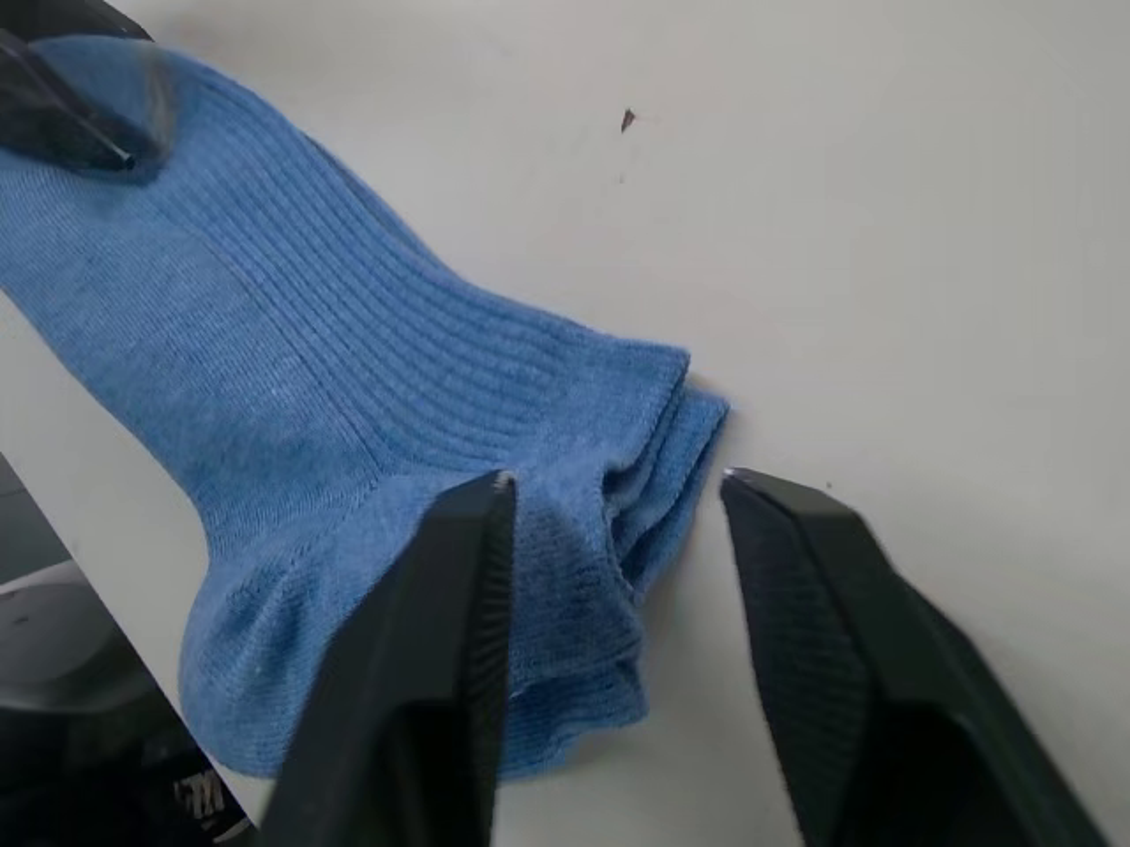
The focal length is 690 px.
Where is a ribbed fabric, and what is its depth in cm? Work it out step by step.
Position in the image: (308, 369)
Edges: (180, 669), (430, 253)
Apparent span = sqrt((430 - 180)**2 + (669 - 253)**2) = 485 px
Real span ~ 9.7 cm
Depth = focal length * real span / apparent span = 690 * 9.7 / 485 = 13.8 cm
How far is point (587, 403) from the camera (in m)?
0.127
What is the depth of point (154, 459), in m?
0.167
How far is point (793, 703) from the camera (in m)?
0.073
